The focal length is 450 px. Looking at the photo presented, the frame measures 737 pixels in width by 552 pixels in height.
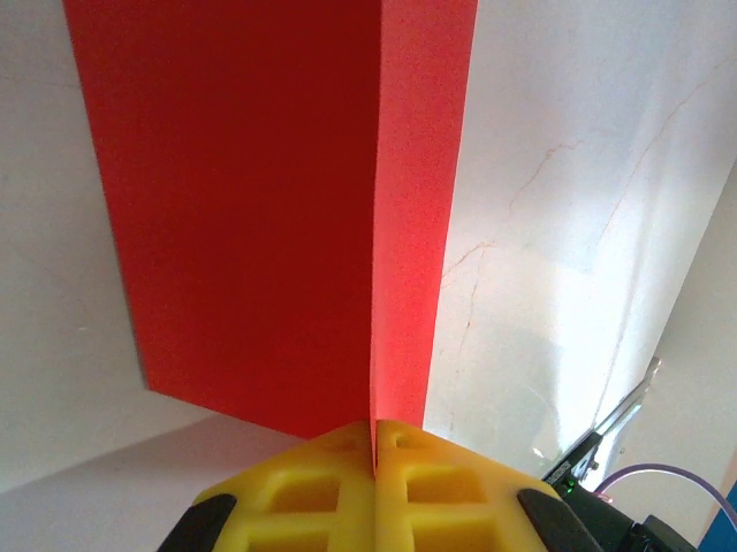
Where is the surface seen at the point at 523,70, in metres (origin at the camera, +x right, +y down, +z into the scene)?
(0.051, -0.068, 0.149)

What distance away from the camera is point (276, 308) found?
0.085 meters

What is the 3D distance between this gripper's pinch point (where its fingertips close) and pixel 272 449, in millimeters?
52

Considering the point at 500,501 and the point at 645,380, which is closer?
the point at 500,501

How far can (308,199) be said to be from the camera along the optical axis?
7.5cm

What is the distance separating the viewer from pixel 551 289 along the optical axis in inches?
9.34

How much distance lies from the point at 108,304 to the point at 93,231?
1.5cm

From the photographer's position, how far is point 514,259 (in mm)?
195

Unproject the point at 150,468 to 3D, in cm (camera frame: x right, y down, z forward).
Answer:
(-5.2, 4.6, 10.6)

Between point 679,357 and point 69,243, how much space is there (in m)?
0.695

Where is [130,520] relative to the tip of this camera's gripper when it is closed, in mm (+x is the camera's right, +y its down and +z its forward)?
(-59, 24, 14)

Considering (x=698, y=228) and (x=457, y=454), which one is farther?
(x=698, y=228)

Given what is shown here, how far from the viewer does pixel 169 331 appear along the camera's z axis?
0.295ft

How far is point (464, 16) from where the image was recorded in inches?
4.65

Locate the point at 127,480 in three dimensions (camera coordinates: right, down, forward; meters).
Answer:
(-0.055, 0.047, 0.103)

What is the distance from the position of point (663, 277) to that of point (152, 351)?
0.465m

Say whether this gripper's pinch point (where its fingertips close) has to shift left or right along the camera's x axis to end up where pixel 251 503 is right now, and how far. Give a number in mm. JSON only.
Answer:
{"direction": "left", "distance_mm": 18}

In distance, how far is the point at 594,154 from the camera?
21.3 centimetres

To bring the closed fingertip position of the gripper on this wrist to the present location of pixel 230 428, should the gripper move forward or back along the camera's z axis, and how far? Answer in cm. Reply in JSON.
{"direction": "forward", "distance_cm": 2.5}

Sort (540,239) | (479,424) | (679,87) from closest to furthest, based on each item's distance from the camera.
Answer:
(540,239), (479,424), (679,87)

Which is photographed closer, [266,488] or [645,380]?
[266,488]

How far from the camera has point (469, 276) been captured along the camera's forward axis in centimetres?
17.4

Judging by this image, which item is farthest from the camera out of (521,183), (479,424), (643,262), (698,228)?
(698,228)

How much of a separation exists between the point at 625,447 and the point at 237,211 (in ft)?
2.484

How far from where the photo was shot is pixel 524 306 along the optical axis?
0.723 feet

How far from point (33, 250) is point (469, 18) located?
0.115 m
